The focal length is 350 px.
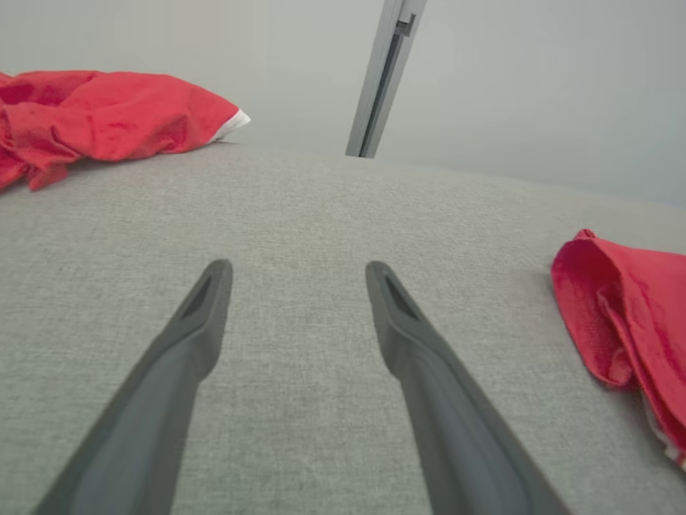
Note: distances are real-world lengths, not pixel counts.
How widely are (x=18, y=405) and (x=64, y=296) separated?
0.194ft

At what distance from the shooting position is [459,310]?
8.88 inches

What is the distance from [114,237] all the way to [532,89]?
76.1 cm

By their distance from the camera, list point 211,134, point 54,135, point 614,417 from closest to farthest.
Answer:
point 614,417
point 54,135
point 211,134

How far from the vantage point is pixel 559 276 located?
258 millimetres

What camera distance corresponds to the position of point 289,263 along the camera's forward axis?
22.5cm

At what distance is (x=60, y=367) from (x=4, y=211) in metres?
0.146

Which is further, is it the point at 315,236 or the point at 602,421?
the point at 315,236

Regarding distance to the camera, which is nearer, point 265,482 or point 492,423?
point 492,423

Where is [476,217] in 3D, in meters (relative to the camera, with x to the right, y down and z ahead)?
(0.121, -0.037, 0.330)

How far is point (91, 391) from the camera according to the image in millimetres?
141

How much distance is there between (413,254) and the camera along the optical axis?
261mm

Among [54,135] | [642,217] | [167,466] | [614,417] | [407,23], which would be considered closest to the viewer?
[167,466]

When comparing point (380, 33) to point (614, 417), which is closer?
point (614, 417)

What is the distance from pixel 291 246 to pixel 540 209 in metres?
0.283

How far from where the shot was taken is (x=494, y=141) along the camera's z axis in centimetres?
74.7

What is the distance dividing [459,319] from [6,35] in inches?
30.95

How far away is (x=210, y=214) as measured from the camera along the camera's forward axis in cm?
24.9

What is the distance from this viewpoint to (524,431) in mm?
176

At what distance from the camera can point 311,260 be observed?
0.231 m

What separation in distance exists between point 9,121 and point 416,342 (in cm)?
30.1

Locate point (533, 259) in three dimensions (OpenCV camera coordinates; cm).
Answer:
(15.1, 0.1, 29.2)

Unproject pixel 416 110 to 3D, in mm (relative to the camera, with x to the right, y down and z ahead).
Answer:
(143, -286, 686)
